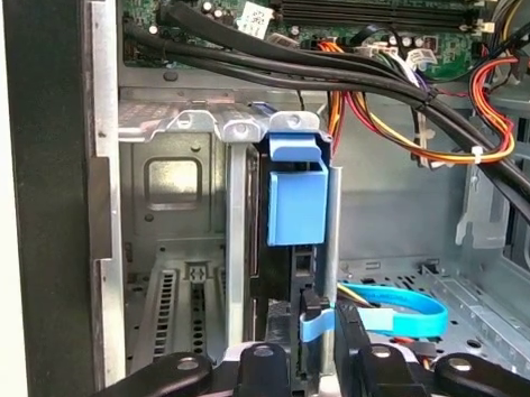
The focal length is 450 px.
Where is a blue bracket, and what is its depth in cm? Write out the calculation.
Pixel: (298, 193)
Edge pixels: (297, 244), (299, 133)
Size in the image = √((299 − 297)² + (244 − 133)²) = 111 px
Physical size ≈ 4.0 cm
Depth = focal length × physical size ÷ size in the image = 450 × 4.0 ÷ 111 = 16.2 cm
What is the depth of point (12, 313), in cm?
12.7
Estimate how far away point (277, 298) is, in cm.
16.6
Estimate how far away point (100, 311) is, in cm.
13.7
